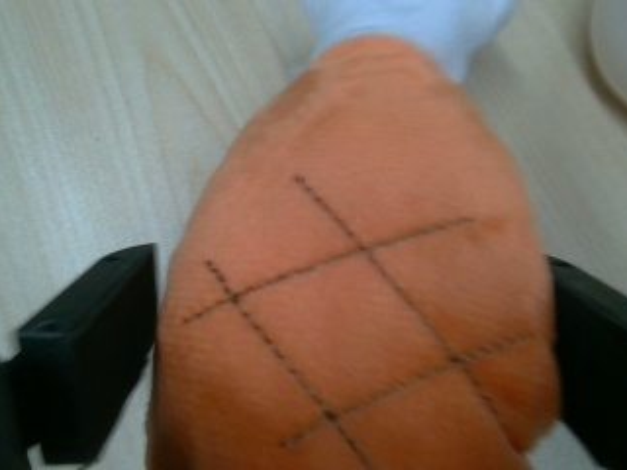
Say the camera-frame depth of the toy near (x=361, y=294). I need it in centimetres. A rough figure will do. 7 centimetres
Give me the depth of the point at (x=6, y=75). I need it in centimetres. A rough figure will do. 12 centimetres
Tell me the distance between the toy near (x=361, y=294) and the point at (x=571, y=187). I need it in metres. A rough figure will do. 0.09 metres
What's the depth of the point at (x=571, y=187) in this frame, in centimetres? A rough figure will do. 13 centimetres
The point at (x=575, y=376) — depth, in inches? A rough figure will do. 3 inches
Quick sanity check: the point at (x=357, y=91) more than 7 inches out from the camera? No
